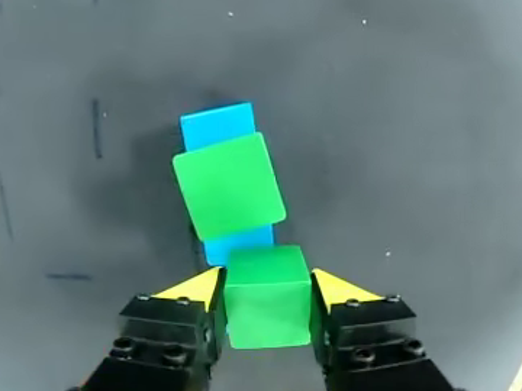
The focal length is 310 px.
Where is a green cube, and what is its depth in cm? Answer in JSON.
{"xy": [229, 187], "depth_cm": 9.6}
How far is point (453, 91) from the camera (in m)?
0.165
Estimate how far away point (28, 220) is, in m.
0.145
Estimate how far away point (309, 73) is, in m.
0.156
